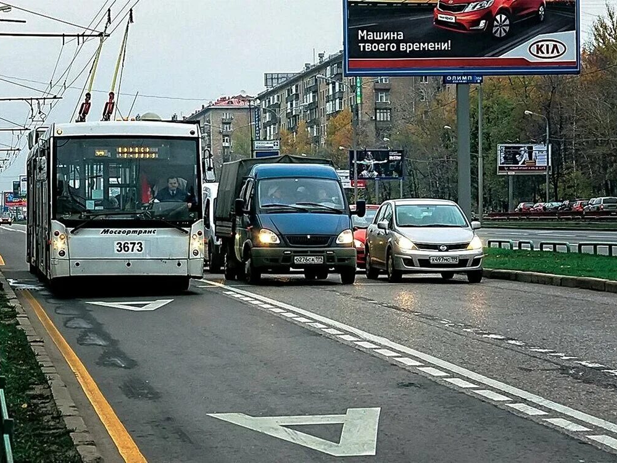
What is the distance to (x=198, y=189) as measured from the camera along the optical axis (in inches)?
771

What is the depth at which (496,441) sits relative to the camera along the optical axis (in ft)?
23.7

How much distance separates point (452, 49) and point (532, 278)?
815 cm

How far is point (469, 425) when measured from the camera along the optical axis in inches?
306

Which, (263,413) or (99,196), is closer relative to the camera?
(263,413)

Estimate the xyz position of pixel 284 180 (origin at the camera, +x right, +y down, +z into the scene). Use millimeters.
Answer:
(-459, -982, 23011)

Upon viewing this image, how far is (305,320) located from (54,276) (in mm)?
5742

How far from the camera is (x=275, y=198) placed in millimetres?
22789

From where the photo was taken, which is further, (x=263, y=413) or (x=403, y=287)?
(x=403, y=287)

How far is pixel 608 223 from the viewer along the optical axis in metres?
61.4

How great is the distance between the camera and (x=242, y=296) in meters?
19.3

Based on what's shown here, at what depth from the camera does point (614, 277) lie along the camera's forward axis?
20670 millimetres

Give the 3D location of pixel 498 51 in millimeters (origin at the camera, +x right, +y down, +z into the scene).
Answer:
(4646, -4406, 29316)

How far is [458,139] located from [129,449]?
23611mm

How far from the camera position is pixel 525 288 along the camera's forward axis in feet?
69.3

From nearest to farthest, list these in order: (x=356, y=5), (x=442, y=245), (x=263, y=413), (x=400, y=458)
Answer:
(x=400, y=458) → (x=263, y=413) → (x=442, y=245) → (x=356, y=5)

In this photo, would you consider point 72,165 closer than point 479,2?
Yes

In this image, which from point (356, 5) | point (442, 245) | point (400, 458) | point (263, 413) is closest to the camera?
point (400, 458)

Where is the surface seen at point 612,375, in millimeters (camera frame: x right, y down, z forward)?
(2502, 1184, 9856)

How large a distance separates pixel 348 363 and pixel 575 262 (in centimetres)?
1591

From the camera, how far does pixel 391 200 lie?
25.2 m

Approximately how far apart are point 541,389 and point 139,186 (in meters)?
11.3

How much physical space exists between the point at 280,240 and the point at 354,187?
39.2m
